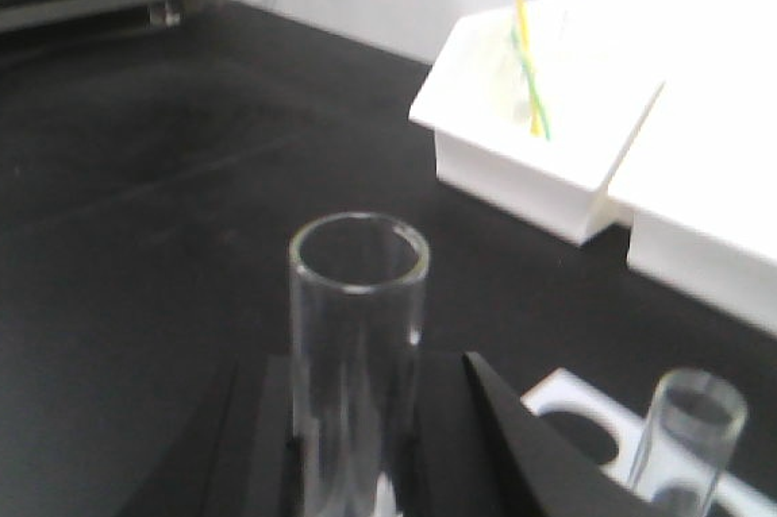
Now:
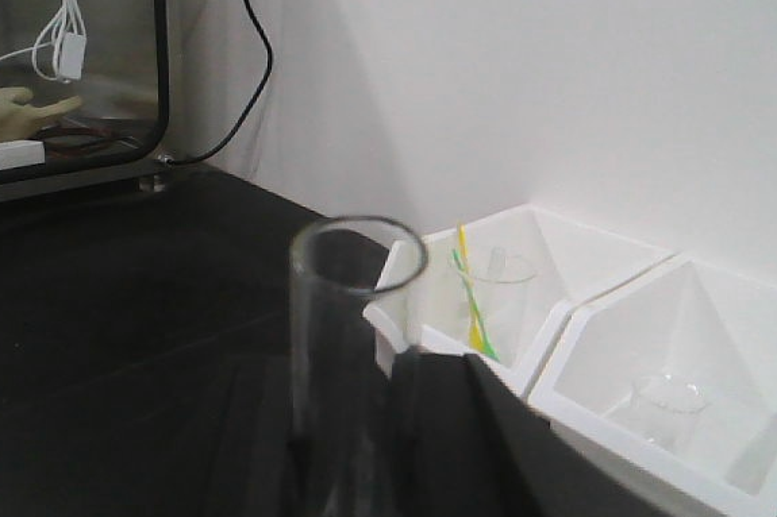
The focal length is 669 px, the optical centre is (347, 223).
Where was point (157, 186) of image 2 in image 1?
[169, 19]
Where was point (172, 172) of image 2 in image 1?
[183, 1]
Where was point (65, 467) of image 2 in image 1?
[76, 283]
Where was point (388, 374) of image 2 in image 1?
moved
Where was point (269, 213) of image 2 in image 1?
[294, 41]
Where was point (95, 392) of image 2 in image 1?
[107, 212]
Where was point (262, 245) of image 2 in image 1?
[288, 70]
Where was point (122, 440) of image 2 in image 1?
[139, 256]
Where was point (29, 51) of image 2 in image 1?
out of view
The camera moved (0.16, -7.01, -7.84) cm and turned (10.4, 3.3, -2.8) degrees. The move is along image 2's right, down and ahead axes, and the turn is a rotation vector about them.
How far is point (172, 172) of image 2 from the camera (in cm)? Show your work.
Same point in image 1: (183, 1)
Lens distortion: small
Without the rotation = (183, 1) rotated by (-10.4, -3.3, 2.8) degrees = (157, 119)
Shift in y = 119 - 172 = -53 px
Pixels from centre = 119 - 223 = -104 px
Depth = (focal length × move down - pixels from centre × move ahead) / shift = (669 × (-7.01) - (-104) × (-7.84)) / (-53) = (-4689.69 - 815.36) / (-53) = -5505.05 / (-53) = 103.9 cm
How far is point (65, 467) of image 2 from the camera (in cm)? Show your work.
Same point in image 1: (76, 283)
Lens distortion: small
Without the rotation = (76, 283) rotated by (-10.4, -3.3, 2.8) degrees = (14, 397)
Shift in y = 397 - 467 = -70 px
Pixels from centre = 397 - 223 = 174 px
Depth = (focal length × move down - pixels from centre × move ahead) / shift = (669 × (-7.01) - 174 × (-7.84)) / (-70) = (-4689.69 - (-1364.16)) / (-70) = -3325.53 / (-70) = 47.5 cm
